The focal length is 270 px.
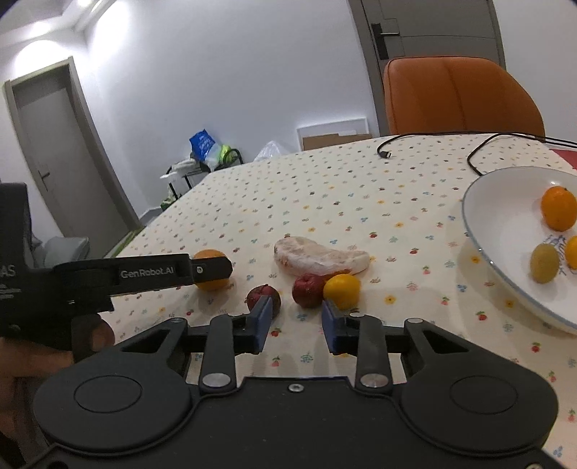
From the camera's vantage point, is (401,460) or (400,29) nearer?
(401,460)

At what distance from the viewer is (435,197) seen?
266 mm

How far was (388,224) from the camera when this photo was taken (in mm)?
248

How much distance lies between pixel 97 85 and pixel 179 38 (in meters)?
1.165

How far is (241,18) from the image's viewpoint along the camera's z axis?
127.4 cm

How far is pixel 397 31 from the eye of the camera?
110.7 centimetres

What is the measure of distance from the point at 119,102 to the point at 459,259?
2.760 m

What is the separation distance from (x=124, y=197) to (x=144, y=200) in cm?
27.6

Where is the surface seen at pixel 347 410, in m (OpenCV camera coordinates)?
(0.011, 0.036, 0.048)

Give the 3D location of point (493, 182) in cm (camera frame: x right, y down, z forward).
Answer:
(18.6, -5.4, 20.0)

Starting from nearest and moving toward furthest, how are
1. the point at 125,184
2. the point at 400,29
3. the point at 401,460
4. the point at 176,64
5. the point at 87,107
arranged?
1. the point at 401,460
2. the point at 400,29
3. the point at 176,64
4. the point at 87,107
5. the point at 125,184

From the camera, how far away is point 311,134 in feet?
5.401

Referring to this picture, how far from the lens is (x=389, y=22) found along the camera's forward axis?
3.560 feet

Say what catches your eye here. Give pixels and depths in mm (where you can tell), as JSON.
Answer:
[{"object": "small yellow citrus", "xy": [342, 290], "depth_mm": 178}, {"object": "dark red fruit", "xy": [262, 297]}, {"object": "peeled pomelo segment", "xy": [319, 257], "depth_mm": 212}, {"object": "white plate", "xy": [501, 217], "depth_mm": 188}]

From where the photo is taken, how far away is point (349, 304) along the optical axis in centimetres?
17.9

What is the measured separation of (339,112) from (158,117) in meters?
1.478

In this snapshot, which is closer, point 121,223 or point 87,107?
point 87,107

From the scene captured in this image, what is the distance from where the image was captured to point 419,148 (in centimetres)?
38.8
